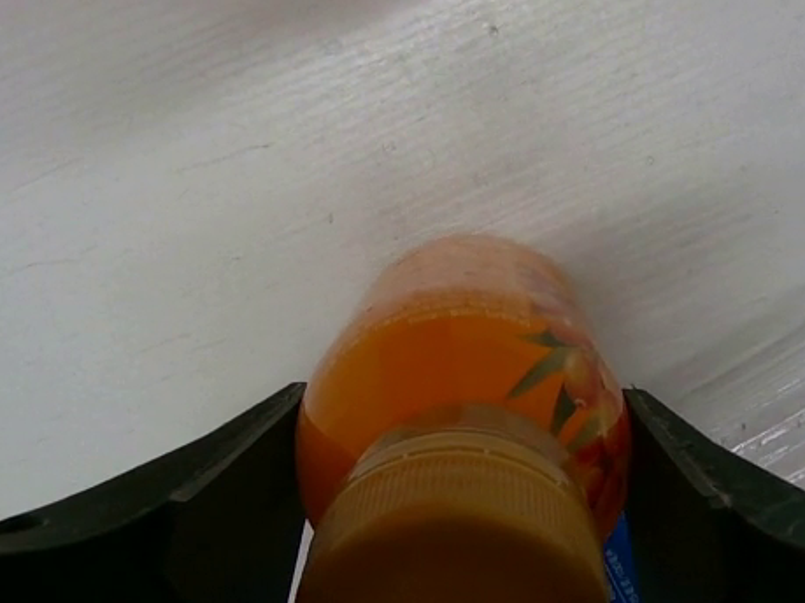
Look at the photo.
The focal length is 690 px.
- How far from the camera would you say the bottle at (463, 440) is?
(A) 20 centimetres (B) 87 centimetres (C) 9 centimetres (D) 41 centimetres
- C
